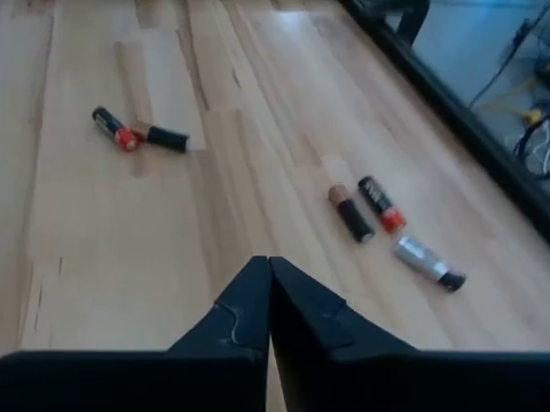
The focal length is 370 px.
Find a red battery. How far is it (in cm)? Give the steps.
Pixel: (392, 219)
Edge pixels: (363, 177), (398, 229)
Apparent size = sqrt((398 - 363)^2 + (229 - 177)^2) = 63 px
True size: about 5.0 cm
Depth = focal length * true size / apparent size = 370 * 5.0 / 63 = 29.4 cm
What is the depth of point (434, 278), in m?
0.26
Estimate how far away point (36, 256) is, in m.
0.24
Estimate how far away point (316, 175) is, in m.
0.31
